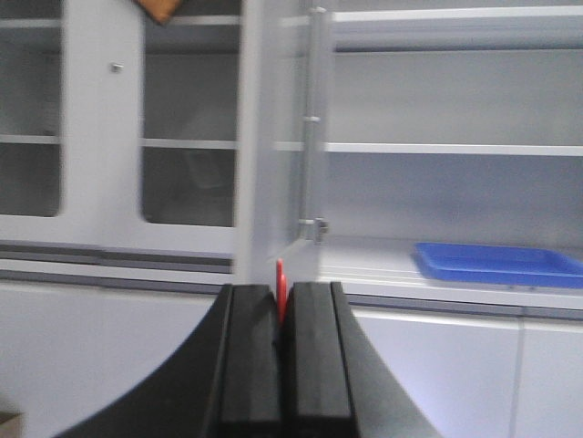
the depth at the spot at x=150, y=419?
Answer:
0.064 metres
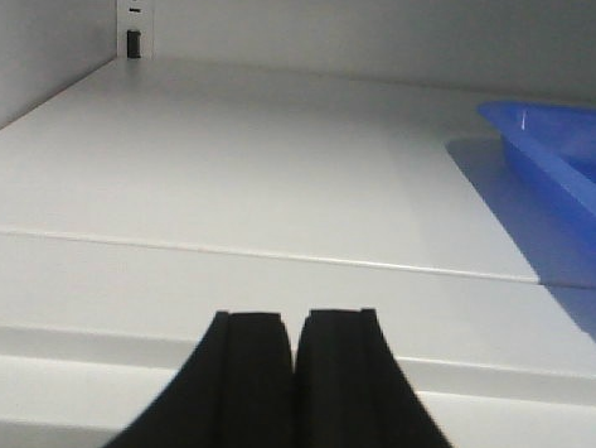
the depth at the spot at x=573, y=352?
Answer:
0.194 metres
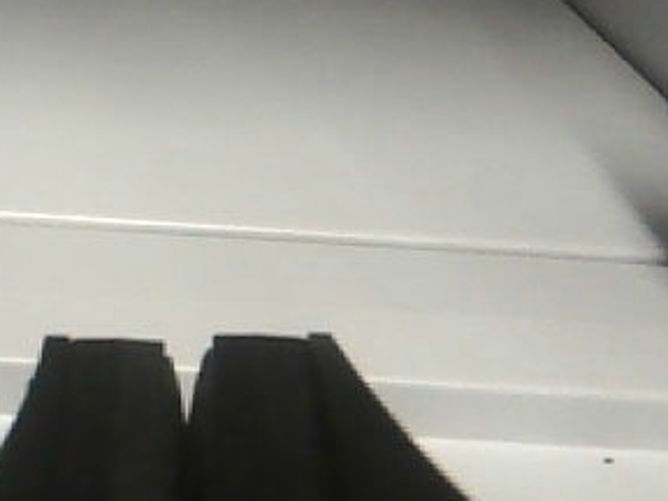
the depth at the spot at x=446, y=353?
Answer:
0.205 metres
